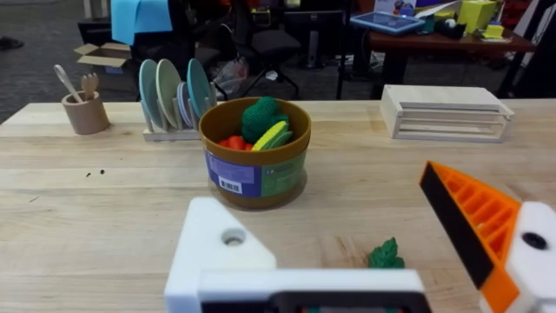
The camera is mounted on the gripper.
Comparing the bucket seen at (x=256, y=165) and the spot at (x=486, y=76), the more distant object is the spot at (x=486, y=76).
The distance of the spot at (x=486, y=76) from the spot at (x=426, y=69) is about 2 feet.
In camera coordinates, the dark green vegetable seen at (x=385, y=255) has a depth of 1 foot.
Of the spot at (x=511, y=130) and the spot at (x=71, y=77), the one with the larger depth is the spot at (x=71, y=77).
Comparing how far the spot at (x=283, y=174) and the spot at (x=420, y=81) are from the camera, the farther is the spot at (x=420, y=81).
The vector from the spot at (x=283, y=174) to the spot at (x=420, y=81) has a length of 10 feet.
